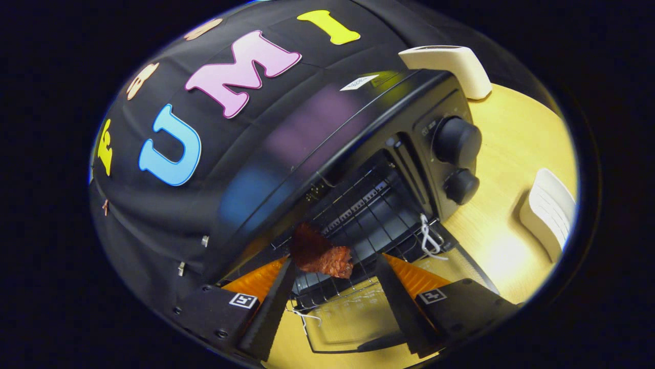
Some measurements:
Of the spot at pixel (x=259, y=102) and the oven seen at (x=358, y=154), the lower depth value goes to the oven seen at (x=358, y=154).
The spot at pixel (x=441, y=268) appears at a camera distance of 15.3 cm.
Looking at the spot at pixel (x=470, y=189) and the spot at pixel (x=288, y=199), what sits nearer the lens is the spot at pixel (x=288, y=199).
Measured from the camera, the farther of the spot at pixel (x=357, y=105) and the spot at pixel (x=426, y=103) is the spot at pixel (x=357, y=105).
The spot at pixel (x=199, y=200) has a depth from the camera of 55.1 cm.
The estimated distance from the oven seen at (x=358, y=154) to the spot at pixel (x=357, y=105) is 4.7 cm.
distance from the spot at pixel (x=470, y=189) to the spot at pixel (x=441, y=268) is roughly 12.0 cm
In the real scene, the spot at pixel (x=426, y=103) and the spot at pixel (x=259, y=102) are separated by 55.8 cm, point to point.
